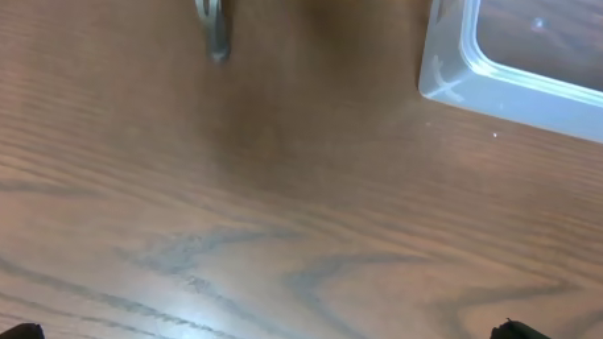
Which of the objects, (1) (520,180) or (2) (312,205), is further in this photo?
(1) (520,180)

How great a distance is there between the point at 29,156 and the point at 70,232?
0.201 ft

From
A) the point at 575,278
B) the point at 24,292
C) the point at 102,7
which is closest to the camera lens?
the point at 24,292

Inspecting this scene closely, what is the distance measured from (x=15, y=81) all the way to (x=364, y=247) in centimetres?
27.7

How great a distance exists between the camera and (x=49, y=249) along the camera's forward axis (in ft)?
0.939

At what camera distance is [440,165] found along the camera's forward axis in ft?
1.069

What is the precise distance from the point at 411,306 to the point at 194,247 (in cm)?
16.3

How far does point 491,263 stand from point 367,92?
15.7 centimetres

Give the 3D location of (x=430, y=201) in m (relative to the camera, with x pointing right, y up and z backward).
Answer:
(0.095, -0.024, -0.322)

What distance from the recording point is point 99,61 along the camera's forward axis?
0.304 m

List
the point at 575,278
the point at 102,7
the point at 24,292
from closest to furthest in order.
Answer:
the point at 24,292 < the point at 102,7 < the point at 575,278

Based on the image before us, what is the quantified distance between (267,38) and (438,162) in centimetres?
15.7

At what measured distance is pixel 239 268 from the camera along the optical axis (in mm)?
301

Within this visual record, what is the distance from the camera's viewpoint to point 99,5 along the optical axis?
30.8 cm

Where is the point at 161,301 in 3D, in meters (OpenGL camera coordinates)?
(-0.099, -0.093, -0.292)

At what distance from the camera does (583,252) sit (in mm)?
332

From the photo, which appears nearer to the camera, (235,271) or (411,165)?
(235,271)

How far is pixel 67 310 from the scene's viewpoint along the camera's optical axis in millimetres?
284

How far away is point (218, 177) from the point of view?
30.5 cm

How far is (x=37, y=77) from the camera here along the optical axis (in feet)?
0.976

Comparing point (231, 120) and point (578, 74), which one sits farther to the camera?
point (578, 74)

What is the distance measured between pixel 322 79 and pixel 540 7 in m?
0.181

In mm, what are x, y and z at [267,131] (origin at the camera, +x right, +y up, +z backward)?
(-25, 27, -313)
